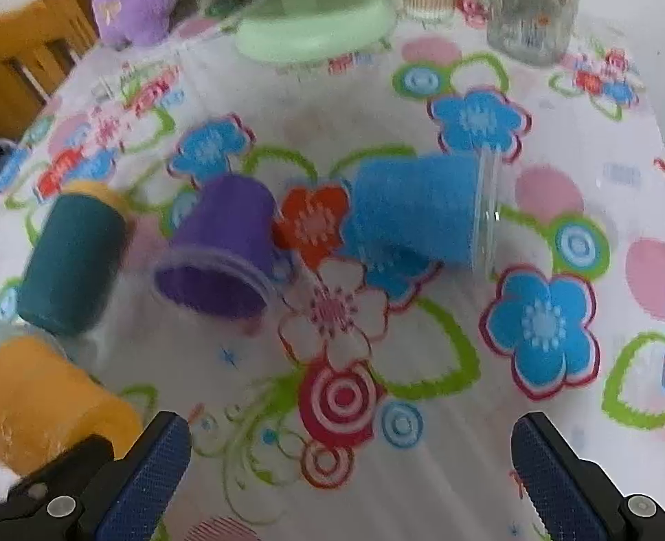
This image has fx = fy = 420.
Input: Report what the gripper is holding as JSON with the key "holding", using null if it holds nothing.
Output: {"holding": null}
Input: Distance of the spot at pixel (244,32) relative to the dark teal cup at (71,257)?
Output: About 30.0 cm apart.
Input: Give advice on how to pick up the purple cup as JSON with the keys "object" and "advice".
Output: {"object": "purple cup", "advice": "It is lying on its side, so grip it gently across the body to avoid crushing it or making it roll."}
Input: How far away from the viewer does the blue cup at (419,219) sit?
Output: 22.1 cm.
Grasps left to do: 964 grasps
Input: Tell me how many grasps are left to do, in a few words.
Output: 964 grasps
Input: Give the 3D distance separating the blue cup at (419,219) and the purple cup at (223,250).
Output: About 10.3 cm.
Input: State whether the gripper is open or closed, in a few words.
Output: It is open.
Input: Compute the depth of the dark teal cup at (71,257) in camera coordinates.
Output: Maybe 25.5 cm.
